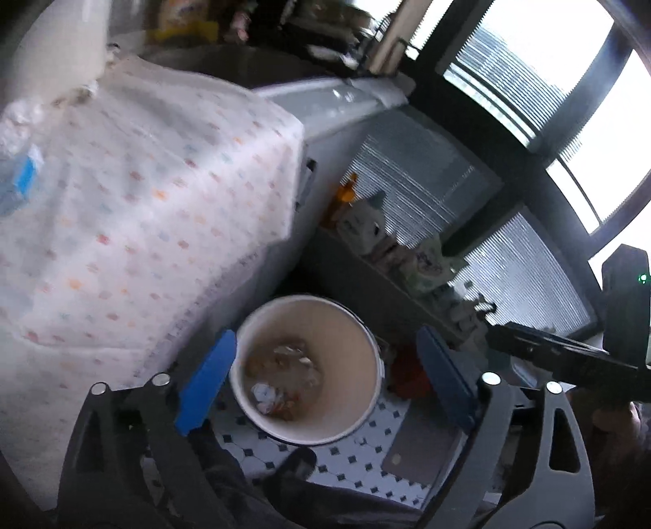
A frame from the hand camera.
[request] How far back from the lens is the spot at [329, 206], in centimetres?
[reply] 87.9 centimeters
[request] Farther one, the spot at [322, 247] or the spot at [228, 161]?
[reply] the spot at [322, 247]
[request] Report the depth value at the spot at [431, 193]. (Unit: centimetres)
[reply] 77.0 centimeters
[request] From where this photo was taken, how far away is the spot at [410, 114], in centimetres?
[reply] 63.1 centimeters
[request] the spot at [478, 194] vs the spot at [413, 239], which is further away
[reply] the spot at [413, 239]
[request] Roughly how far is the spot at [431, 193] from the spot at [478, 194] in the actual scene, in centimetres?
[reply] 16.6 centimeters
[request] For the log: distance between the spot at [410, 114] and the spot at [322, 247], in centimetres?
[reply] 59.6 centimeters
